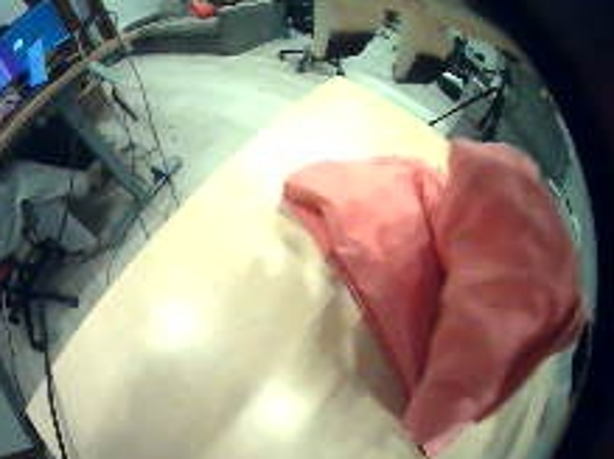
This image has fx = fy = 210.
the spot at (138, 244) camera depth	85.7 cm
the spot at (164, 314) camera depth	14.6 cm
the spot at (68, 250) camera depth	56.7 cm
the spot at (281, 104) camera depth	158.5 cm
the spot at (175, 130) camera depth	130.1 cm
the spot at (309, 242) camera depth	21.3 cm
